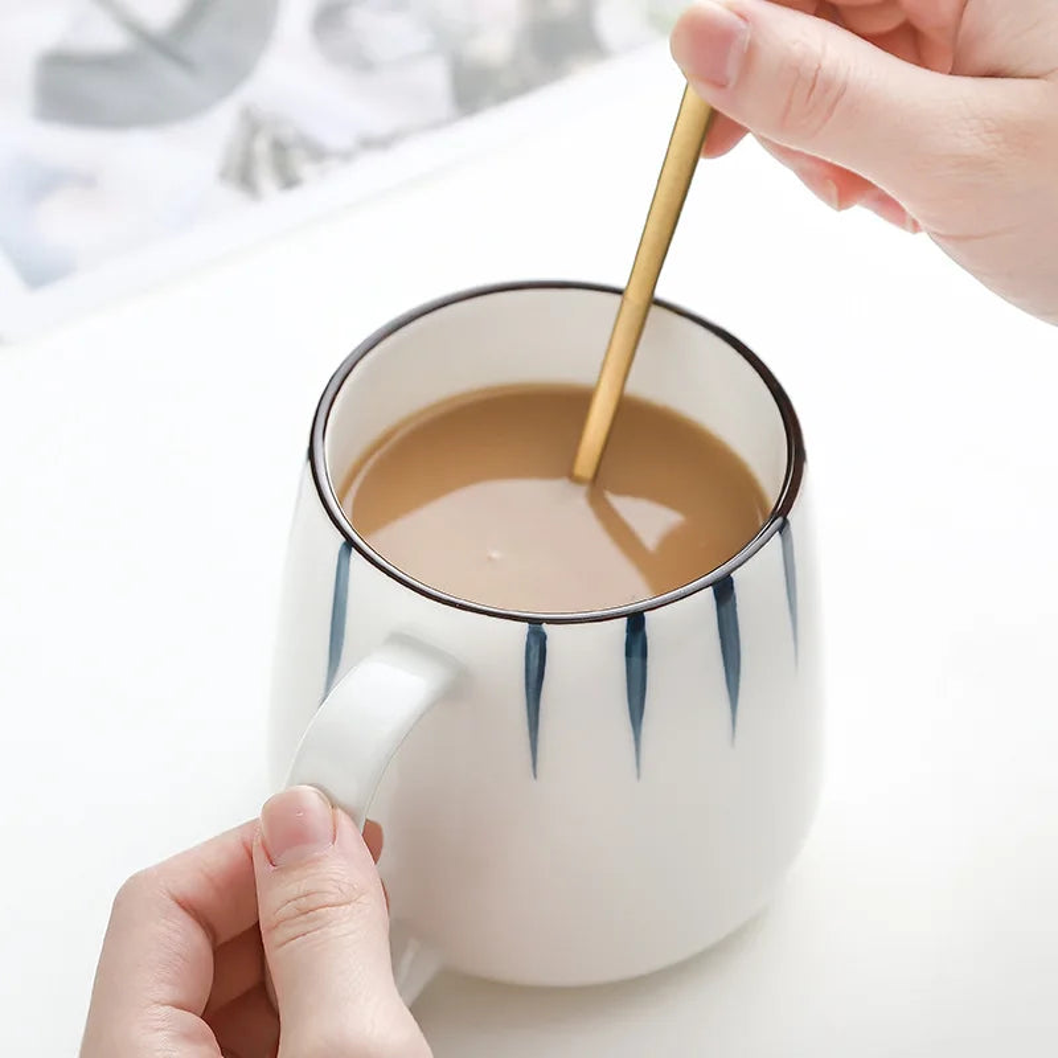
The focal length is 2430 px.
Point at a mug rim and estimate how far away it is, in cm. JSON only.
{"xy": [558, 616], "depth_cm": 38.1}
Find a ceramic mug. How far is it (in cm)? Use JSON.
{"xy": [558, 706], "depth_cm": 38.6}
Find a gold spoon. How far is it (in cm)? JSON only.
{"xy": [643, 279], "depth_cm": 42.6}
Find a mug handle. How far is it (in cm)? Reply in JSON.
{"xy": [369, 750], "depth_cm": 37.4}
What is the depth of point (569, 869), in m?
0.402
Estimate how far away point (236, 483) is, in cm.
54.1
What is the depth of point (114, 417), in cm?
55.8
